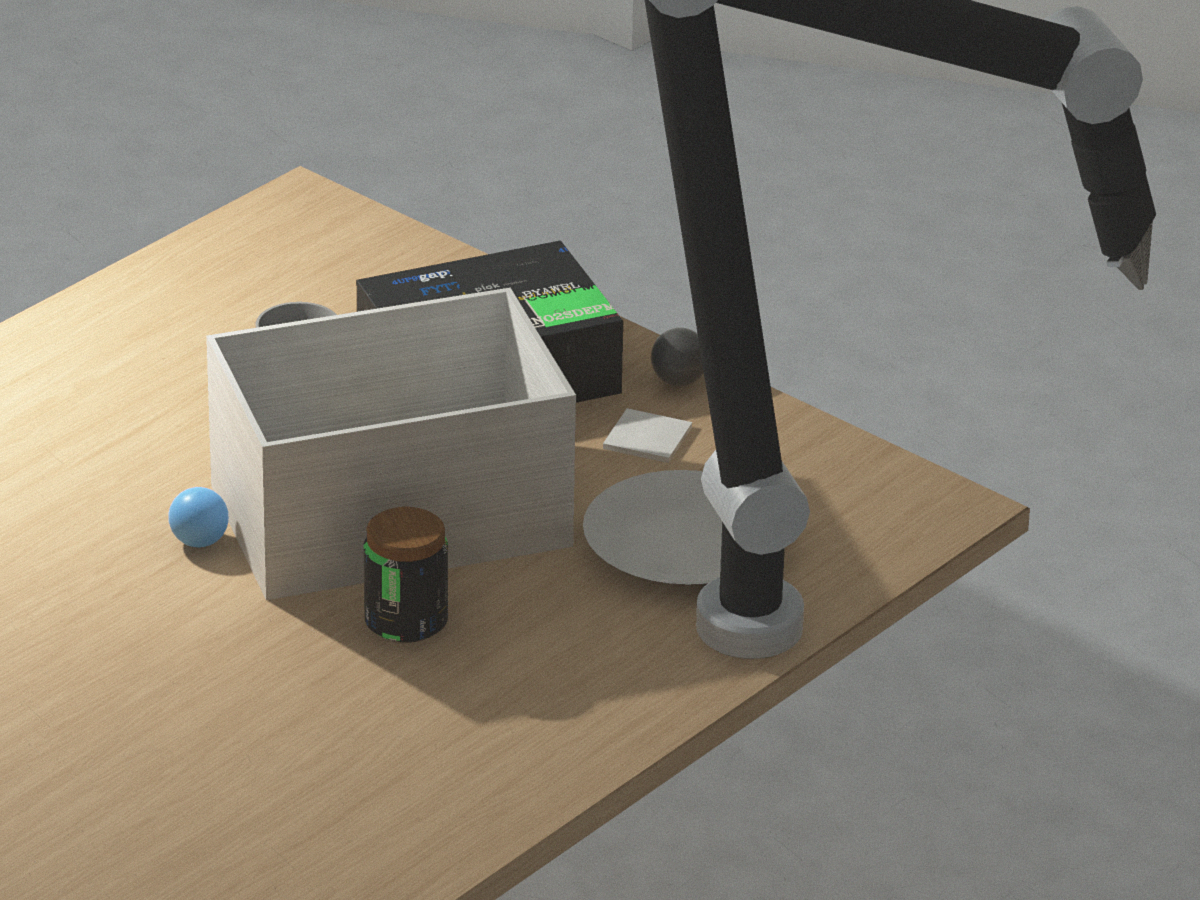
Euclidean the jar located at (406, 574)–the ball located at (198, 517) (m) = 0.25
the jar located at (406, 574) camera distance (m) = 4.31
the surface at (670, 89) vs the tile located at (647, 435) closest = surface at (670, 89)
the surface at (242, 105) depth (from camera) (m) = 6.87
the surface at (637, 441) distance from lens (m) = 4.63
